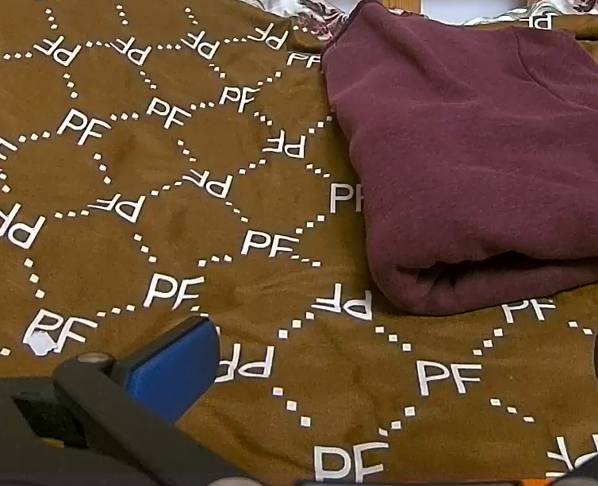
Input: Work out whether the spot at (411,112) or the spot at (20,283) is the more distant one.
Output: The spot at (411,112).
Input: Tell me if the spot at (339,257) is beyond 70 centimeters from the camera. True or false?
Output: False.
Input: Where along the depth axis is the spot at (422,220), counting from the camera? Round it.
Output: Roughly 27 centimeters.
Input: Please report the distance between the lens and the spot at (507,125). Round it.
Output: Roughly 33 centimeters.
